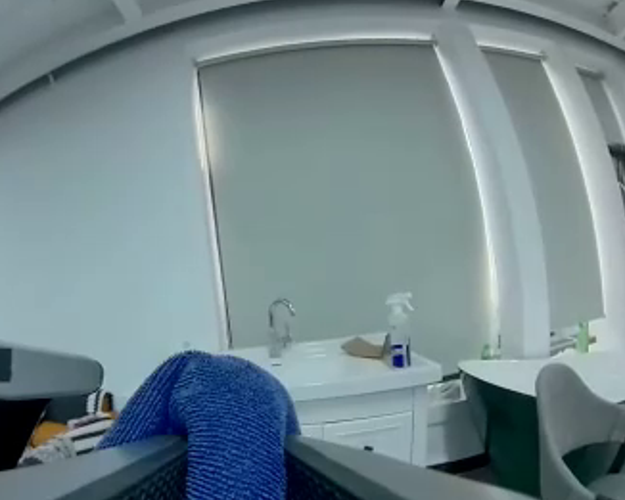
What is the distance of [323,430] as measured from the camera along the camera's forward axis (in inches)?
31.95

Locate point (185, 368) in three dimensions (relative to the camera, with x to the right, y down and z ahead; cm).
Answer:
(-4.6, 4.4, 9.3)

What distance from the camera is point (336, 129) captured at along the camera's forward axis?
1.647m

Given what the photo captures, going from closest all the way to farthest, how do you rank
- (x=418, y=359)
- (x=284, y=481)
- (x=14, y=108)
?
1. (x=284, y=481)
2. (x=418, y=359)
3. (x=14, y=108)

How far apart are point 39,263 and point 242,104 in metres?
1.555

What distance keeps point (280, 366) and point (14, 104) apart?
8.490 ft

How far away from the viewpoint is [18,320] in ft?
3.779

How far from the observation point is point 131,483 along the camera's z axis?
5.0 cm

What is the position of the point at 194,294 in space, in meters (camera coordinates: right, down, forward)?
(-0.564, 0.209, 1.304)

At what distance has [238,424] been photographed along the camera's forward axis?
0.084 m

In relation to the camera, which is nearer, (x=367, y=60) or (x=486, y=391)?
(x=486, y=391)

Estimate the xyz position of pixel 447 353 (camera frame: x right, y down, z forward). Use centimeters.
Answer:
(77.5, 54.9, 155.8)

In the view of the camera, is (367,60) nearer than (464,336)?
No

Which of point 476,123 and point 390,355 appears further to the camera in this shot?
point 476,123

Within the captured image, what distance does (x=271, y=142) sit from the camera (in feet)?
5.226

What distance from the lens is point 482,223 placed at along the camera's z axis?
1686mm

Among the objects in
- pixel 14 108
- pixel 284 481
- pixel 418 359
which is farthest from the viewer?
pixel 14 108

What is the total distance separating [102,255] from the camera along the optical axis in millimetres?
1278

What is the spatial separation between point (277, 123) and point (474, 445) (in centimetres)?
205.4

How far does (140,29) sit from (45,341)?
6.567 ft

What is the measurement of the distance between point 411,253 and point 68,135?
2151mm

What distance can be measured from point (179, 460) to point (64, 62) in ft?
7.803

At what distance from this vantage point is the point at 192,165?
4.593 ft
